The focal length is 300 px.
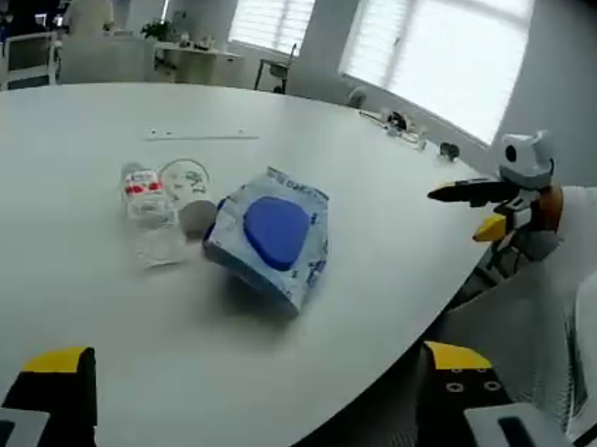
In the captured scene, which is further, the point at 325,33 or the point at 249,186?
the point at 325,33

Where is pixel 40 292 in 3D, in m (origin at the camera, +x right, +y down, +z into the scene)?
(-0.244, 0.069, 0.200)

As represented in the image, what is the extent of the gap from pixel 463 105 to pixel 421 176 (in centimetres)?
172.8

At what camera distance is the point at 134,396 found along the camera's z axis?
6.86 inches

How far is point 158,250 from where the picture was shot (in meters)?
0.288

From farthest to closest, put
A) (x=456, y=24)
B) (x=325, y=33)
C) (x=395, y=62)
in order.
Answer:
(x=325, y=33)
(x=395, y=62)
(x=456, y=24)

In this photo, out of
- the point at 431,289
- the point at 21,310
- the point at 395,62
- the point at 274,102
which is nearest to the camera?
the point at 21,310

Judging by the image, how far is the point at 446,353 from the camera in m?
0.097

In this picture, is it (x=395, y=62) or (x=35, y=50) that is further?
(x=395, y=62)

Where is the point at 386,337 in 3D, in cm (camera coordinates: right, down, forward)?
(10.5, 13.2, 32.0)

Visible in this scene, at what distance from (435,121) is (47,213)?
8.718 ft

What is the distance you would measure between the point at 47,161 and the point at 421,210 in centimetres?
80.0

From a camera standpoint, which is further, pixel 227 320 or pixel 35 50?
pixel 35 50

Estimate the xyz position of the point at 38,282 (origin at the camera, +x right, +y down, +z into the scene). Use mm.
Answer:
(-254, 62, 207)

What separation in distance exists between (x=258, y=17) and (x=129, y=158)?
4.249 m

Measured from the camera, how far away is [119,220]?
32.6cm

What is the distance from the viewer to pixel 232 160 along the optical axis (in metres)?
0.570

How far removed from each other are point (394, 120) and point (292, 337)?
6.336 feet

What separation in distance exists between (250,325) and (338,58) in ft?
10.553

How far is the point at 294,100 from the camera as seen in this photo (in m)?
1.379

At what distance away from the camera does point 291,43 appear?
330.2cm

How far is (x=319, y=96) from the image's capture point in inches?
123.58

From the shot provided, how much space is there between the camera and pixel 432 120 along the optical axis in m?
2.297
